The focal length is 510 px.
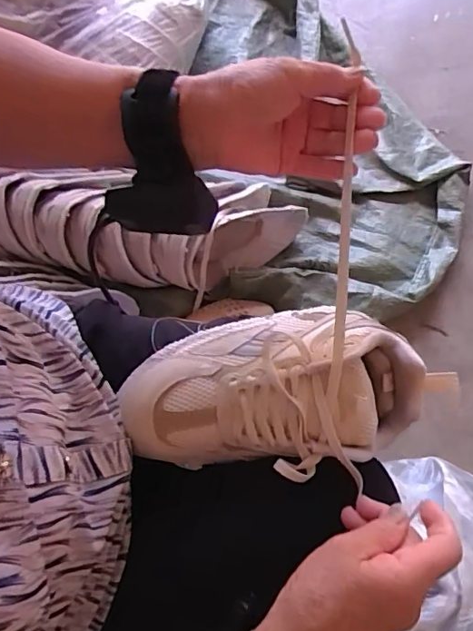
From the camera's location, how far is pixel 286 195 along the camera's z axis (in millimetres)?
918

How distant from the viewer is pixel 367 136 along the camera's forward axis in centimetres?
35.6

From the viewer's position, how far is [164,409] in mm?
394

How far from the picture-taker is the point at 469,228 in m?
0.908

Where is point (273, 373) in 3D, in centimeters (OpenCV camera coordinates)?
(3.0, 4.6, 38.3)

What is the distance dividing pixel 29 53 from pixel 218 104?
119 mm

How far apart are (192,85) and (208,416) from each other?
228mm

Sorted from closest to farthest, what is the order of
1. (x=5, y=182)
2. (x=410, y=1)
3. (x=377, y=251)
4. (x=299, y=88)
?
(x=299, y=88) → (x=5, y=182) → (x=377, y=251) → (x=410, y=1)

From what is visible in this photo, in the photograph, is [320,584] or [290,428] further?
[290,428]

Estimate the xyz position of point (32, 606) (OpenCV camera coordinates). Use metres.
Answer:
(-0.110, 0.160, 0.275)

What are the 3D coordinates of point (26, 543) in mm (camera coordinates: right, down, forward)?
(-112, 125, 279)

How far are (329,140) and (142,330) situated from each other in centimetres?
21.8

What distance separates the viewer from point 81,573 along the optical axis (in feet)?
1.134

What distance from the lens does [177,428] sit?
15.54 inches

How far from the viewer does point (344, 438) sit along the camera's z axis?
14.64 inches

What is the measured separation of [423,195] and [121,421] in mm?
735

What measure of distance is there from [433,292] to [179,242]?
436 millimetres

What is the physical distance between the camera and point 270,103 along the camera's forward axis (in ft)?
1.106

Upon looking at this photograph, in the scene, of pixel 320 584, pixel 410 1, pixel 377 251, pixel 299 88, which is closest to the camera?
pixel 320 584

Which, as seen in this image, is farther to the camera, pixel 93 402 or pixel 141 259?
pixel 141 259

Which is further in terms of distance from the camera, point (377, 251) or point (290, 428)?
point (377, 251)

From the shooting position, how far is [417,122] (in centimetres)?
95.3

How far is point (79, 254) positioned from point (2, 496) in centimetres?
57.2
